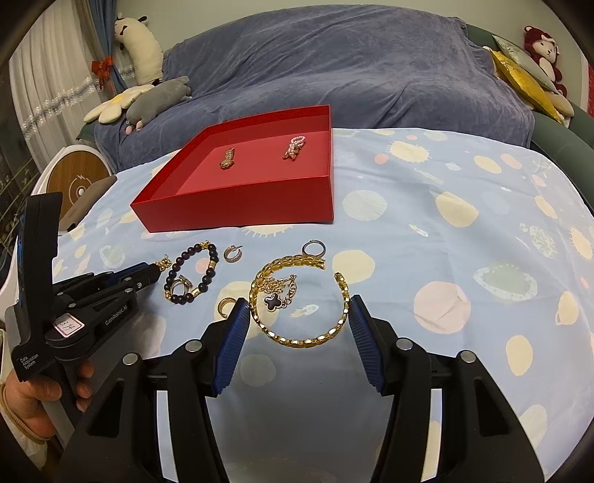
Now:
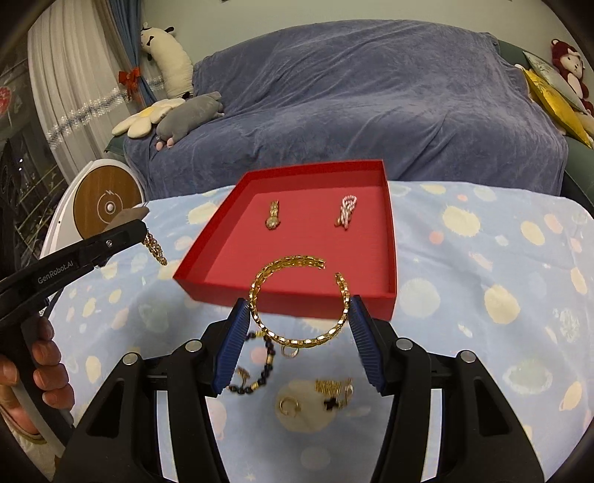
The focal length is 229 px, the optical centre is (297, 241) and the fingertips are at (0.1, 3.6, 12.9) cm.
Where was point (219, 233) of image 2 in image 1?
[176, 176]
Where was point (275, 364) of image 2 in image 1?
[218, 270]
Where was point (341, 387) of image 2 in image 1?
[284, 284]
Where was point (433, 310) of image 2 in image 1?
[379, 214]
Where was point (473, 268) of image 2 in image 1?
[420, 180]
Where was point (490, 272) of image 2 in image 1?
[440, 184]
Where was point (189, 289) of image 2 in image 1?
[146, 222]
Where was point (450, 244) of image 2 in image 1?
[395, 164]
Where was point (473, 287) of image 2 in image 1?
[423, 196]
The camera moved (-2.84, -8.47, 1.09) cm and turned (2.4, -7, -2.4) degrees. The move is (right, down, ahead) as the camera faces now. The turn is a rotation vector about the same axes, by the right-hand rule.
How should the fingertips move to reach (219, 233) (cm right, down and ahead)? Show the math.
In image 1: (176, 176)
Lens distortion: too large to triangulate
Estimated depth ~ 32.7 cm
Right of the camera ~ -11.6 cm
Down from the camera ~ -1.1 cm
Offset = (right, down, depth) - fingertips = (-11.6, -1.1, 32.7) - (0.1, 3.6, 12.9) = (-11.7, -4.7, 19.8) cm
Would the fingertips close on that exact spot? no
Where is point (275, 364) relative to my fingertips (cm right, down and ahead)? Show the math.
In image 1: (218, 270)
Lens distortion: too large to triangulate
Estimated depth ~ 19.5 cm
Right of the camera ~ -2.1 cm
Down from the camera ~ 11.8 cm
Offset = (right, down, depth) - fingertips = (-2.1, 11.8, 19.5) - (0.1, 3.6, 12.9) = (-2.2, 8.2, 6.6) cm
Would the fingertips close on that exact spot? no
